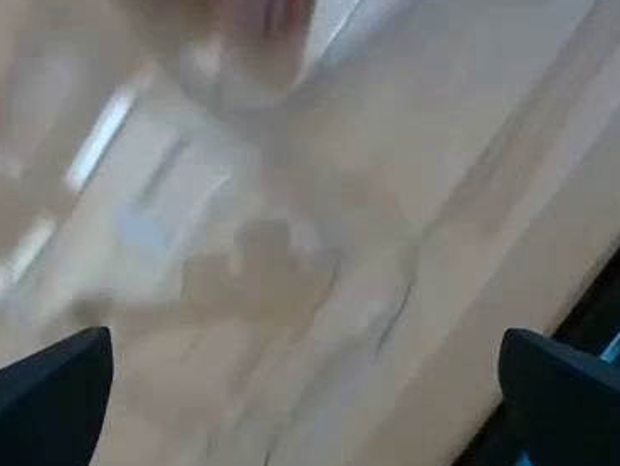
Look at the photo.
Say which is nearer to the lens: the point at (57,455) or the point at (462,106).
the point at (57,455)
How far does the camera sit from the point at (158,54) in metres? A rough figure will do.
0.30 metres
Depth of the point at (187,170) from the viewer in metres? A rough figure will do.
0.30 metres
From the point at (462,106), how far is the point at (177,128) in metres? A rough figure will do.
0.16 metres
